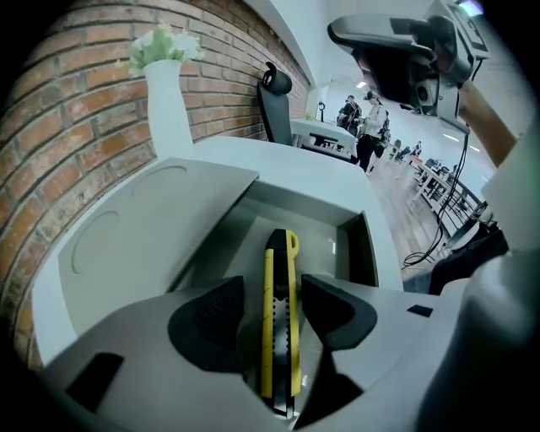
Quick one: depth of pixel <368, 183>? About 290 mm
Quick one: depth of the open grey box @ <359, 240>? About 129 mm
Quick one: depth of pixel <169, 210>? About 97 mm
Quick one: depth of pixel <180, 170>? About 148 mm
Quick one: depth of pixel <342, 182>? About 268 mm
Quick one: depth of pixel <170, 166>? About 154 mm
